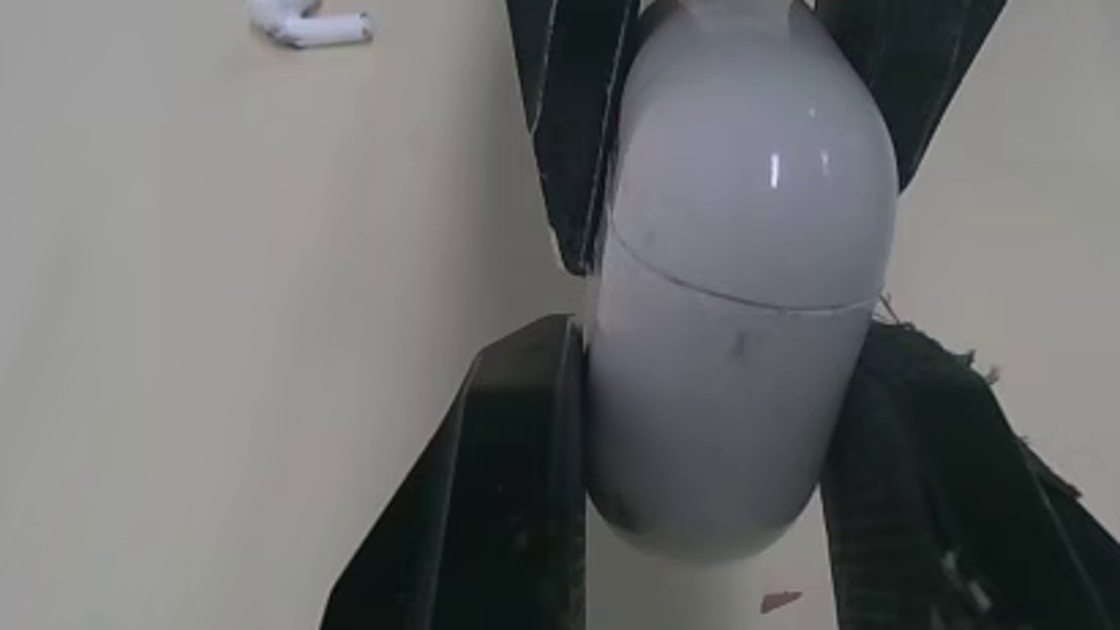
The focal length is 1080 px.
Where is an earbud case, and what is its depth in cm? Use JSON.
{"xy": [737, 285], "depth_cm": 7.1}
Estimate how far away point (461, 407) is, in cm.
7.3
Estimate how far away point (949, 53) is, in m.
0.09
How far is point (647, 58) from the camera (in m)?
0.08
